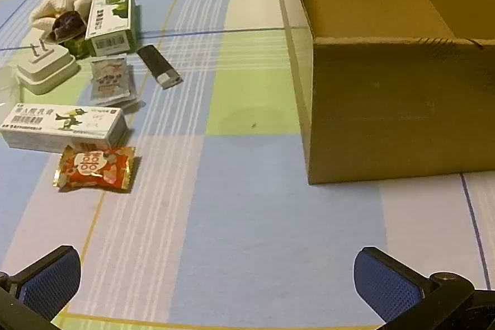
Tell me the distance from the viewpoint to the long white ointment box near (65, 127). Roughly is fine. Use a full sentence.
The z-distance from the camera to the long white ointment box near (65, 127) is 0.36 m.
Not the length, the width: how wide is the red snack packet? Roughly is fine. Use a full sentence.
Edge to edge, the red snack packet spans 0.03 m.
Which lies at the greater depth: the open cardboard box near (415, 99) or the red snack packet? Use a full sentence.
For the open cardboard box near (415, 99) versus the red snack packet, the deeper object is the red snack packet.
